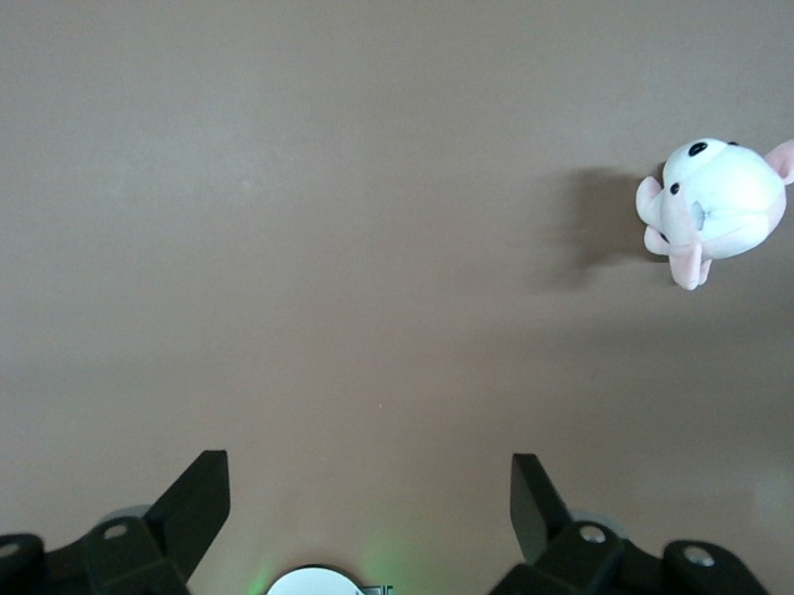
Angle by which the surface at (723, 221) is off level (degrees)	29
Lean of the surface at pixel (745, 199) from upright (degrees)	83
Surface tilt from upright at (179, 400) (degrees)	90
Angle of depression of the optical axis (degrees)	80
